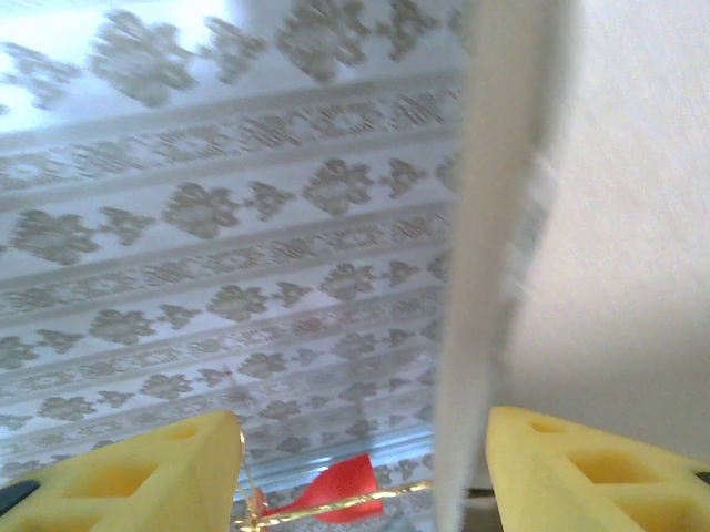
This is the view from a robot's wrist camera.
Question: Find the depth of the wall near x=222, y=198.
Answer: Around 0.410 m.

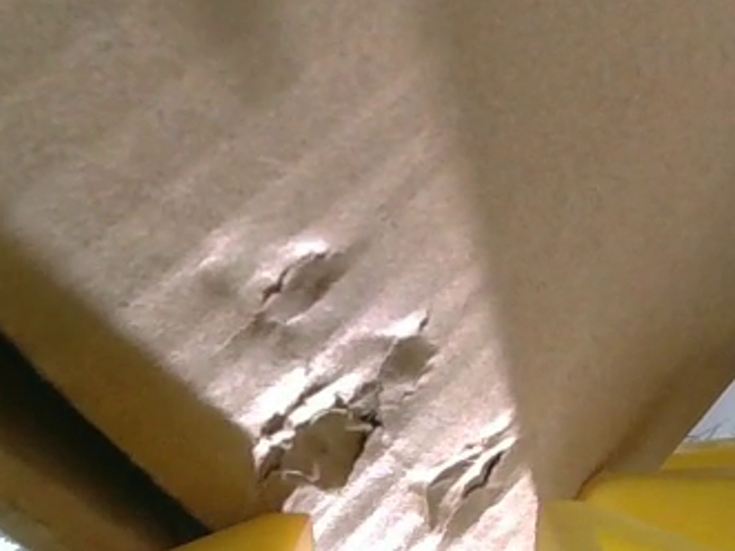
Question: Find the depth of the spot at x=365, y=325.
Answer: Around 0.089 m.

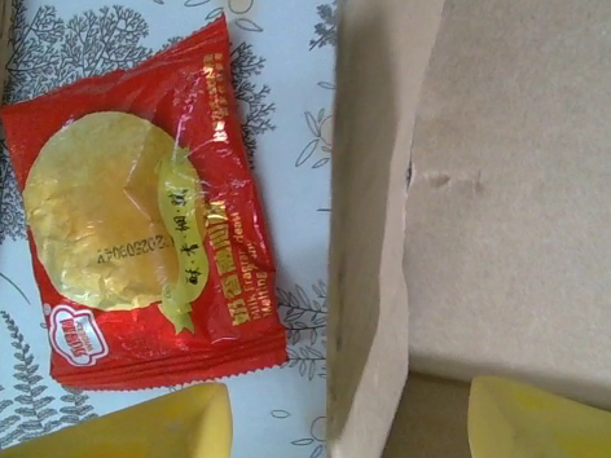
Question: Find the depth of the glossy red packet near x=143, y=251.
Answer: Around 0.156 m.

